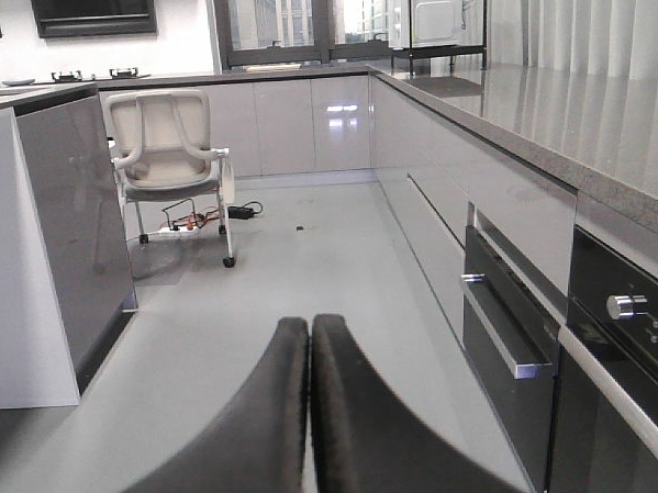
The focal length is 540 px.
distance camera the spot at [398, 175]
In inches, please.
108.1 in.

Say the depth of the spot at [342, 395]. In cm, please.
8.5 cm.

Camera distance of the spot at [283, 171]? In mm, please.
3895 mm.

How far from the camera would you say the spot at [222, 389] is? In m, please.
1.706 m.

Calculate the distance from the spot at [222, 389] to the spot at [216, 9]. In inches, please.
128.9 in.

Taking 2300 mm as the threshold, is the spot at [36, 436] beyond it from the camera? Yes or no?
No.

